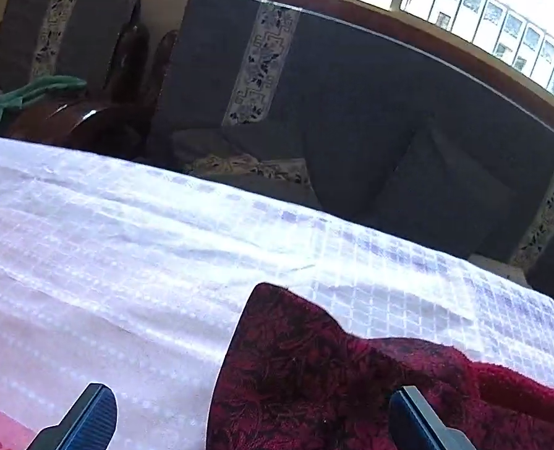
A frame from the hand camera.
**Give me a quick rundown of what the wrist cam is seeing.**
A dark red patterned fabric item lies on a pale, patterned cloth, with two gripper tips at the bottom edge. Behind it is dark upholstered seating with cushions and decorative patterned strips. Some glossy dark wood and something green show at the left, and bright window-like panes at the top right.

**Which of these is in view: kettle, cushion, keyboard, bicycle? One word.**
Cushion

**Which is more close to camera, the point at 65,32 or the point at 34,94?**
The point at 34,94

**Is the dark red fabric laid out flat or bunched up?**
Partly bunched, not fully flat

